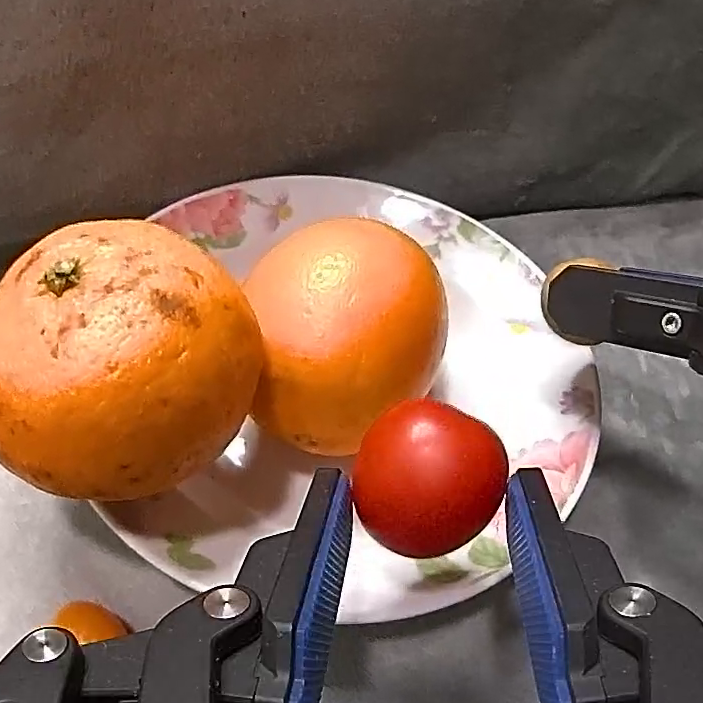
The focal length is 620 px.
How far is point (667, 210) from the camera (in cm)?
35.8
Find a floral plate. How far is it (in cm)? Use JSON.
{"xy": [547, 354], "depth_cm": 21.6}
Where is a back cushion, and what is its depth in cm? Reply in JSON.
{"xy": [202, 4], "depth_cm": 16.9}
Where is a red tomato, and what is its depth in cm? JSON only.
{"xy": [429, 479], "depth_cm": 11.0}
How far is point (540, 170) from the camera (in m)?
0.303
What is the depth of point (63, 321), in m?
0.107
